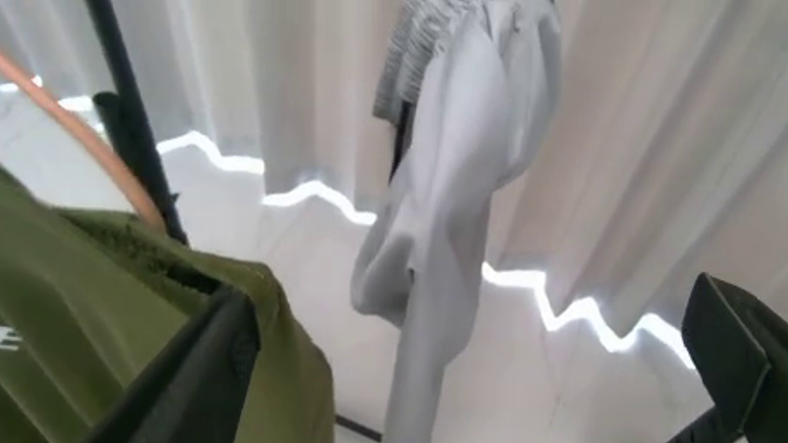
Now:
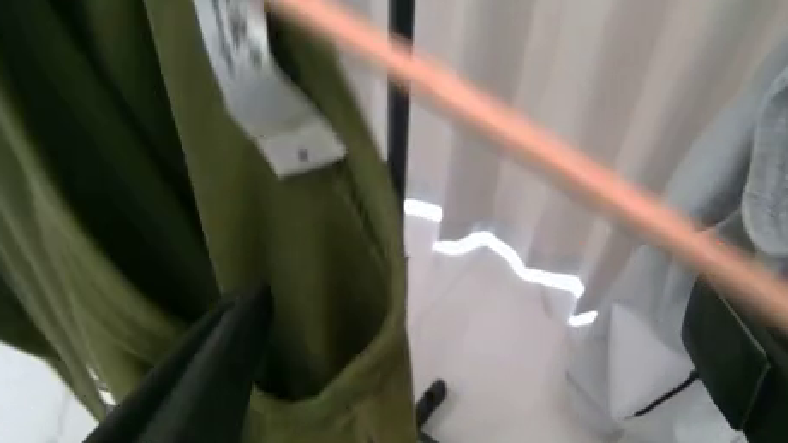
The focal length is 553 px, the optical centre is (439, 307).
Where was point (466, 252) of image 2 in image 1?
[297, 202]
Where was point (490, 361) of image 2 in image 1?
[326, 303]
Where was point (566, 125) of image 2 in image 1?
[358, 65]
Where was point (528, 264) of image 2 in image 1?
[357, 208]
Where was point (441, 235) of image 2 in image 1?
[267, 188]
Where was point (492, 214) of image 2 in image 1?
[315, 162]
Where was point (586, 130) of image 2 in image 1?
[377, 69]
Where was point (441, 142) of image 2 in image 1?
[249, 93]
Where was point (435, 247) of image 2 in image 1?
[264, 200]
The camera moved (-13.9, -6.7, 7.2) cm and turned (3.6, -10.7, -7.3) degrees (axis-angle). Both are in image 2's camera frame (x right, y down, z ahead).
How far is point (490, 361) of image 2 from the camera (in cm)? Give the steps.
Match in image 1: (326, 303)
Lens distortion: small
Without the rotation = (326, 303) rotated by (-3.6, 10.7, 7.3) degrees = (430, 330)
Shift in x = 430 - 490 = -60 px
Pixels from centre = 430 - 439 = -9 px
Depth = (focal length × move right - pixels from centre × move ahead) / shift = (553 × (-13.9) - (-9) × 7.2) / (-60) = (-7686.7 - (-64.8)) / (-60) = -7621.9 / (-60) = 127.0 cm
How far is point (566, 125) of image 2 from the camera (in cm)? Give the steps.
Match in image 1: (358, 65)
Lens distortion: small
Without the rotation = (358, 65) rotated by (-3.6, 10.7, 7.3) degrees = (491, 105)
Shift in x = 491 - 566 = -75 px
Pixels from centre = 491 - 439 = 52 px
Depth = (focal length × move right - pixels from centre × move ahead) / shift = (553 × (-13.9) - 52 × 7.2) / (-75) = (-7686.7 - 374.4) / (-75) = -8061.1 / (-75) = 107.5 cm
